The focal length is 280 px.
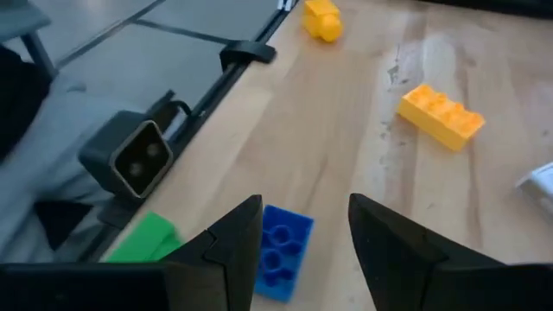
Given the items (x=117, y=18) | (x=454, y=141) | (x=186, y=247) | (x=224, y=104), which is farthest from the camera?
(x=117, y=18)

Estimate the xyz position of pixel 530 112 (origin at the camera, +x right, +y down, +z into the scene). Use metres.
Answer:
(0.244, -0.042, 0.269)

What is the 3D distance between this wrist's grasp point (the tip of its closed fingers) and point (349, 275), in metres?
0.090

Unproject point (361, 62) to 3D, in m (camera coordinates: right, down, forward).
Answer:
(0.094, -0.106, 0.317)

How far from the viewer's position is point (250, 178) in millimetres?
216

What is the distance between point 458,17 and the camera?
391 millimetres

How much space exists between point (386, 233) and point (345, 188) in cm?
13.9

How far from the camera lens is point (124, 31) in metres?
1.879

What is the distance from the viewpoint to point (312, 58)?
32.1 centimetres

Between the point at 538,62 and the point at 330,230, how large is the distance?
1.105 feet

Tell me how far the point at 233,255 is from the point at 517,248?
21.1 centimetres

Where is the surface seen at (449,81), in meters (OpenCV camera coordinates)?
(0.183, -0.080, 0.298)

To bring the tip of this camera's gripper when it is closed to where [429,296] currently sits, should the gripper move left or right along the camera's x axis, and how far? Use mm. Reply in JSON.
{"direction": "right", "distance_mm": 21}

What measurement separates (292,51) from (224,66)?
0.082 metres

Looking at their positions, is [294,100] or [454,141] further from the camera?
[294,100]

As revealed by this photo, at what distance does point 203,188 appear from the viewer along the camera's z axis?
0.687ft

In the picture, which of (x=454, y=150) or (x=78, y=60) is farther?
(x=78, y=60)

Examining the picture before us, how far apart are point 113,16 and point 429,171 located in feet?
8.069

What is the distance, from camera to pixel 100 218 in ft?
0.622

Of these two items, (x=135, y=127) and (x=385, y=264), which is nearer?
(x=385, y=264)

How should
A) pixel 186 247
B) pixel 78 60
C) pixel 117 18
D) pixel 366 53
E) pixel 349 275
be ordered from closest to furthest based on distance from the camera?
1. pixel 186 247
2. pixel 349 275
3. pixel 366 53
4. pixel 78 60
5. pixel 117 18

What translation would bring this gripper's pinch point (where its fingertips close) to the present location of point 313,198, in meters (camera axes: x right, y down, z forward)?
(0.015, 0.012, 0.097)

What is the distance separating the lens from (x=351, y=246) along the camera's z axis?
18.4 centimetres

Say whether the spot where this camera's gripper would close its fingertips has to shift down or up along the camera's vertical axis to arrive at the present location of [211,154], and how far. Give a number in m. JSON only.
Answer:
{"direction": "up", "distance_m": 0.020}

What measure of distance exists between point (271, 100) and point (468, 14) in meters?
0.340

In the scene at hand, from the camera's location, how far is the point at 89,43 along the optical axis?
1.785 meters

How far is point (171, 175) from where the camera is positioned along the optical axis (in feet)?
0.710
